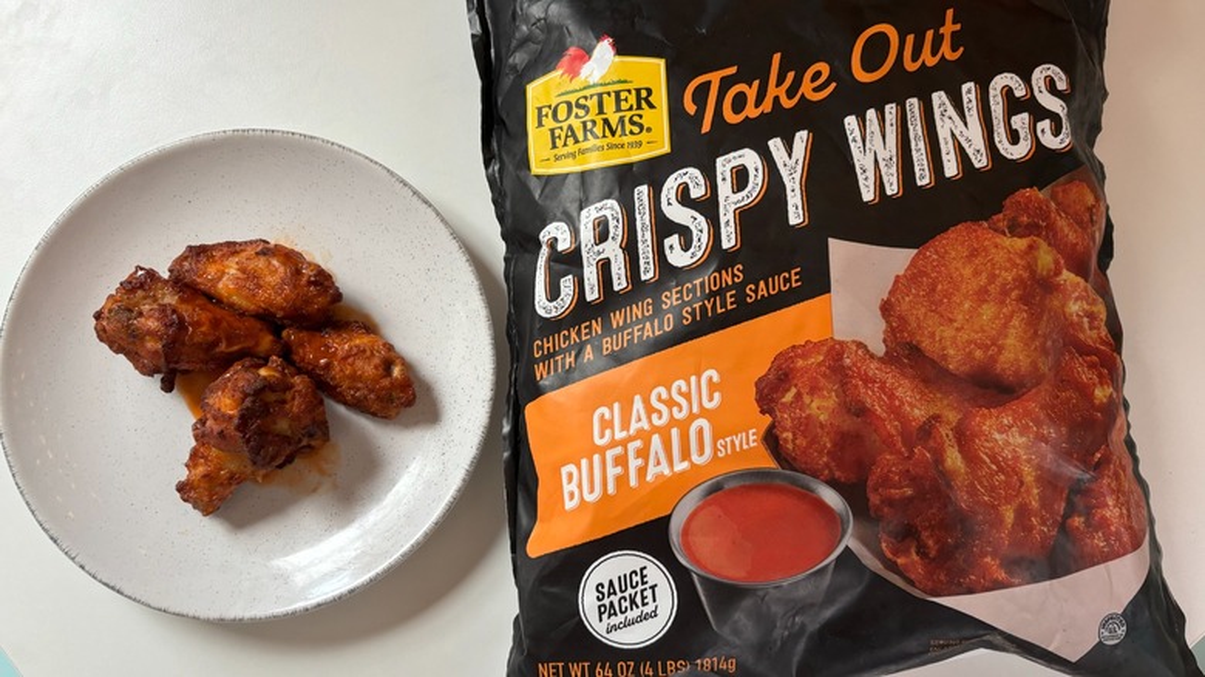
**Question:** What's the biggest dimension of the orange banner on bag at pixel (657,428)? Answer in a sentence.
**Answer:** Measured end to end, the orange banner on bag at pixel (657,428) is approximately 16.9cm.

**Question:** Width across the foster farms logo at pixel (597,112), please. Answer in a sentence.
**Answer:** The real width of the foster farms logo at pixel (597,112) is roughly 6.6cm.

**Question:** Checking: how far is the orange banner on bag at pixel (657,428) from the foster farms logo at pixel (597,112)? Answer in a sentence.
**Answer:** The orange banner on bag at pixel (657,428) and the foster farms logo at pixel (597,112) sit about 14.4cm from each other.

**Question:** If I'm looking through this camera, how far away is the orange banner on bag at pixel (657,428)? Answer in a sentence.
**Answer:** The orange banner on bag at pixel (657,428) has a depth from the camera of 56.1cm.

